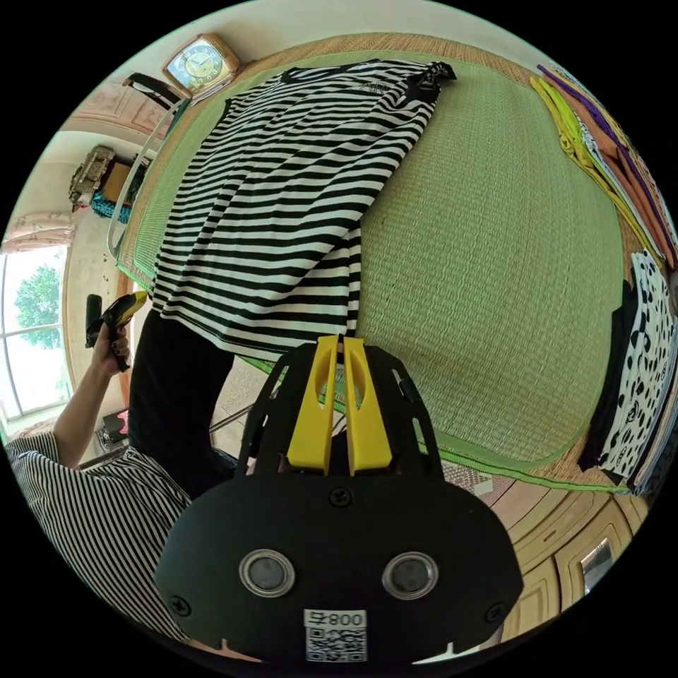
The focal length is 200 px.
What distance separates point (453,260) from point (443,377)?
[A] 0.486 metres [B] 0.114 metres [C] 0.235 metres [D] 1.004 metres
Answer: B
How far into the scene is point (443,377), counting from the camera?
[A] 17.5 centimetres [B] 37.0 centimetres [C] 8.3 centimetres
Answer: A
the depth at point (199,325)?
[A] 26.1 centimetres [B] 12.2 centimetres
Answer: A
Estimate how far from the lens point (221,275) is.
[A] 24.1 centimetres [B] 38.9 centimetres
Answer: A
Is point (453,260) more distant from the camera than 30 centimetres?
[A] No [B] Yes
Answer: A
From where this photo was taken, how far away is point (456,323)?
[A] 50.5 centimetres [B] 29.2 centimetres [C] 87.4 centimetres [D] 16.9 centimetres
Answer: D
